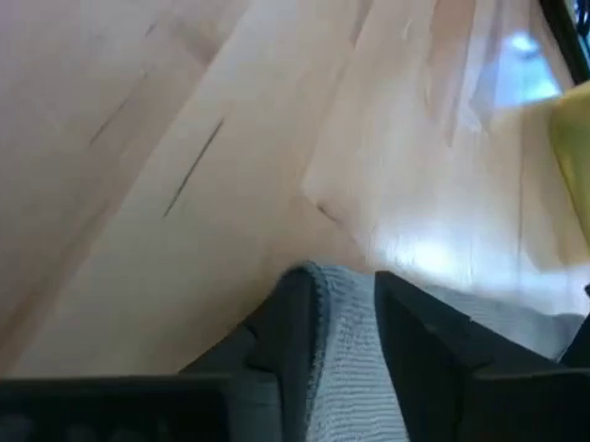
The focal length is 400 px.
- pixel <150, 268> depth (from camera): 94 mm
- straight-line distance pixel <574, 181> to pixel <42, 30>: 441 mm
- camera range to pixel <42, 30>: 87 mm
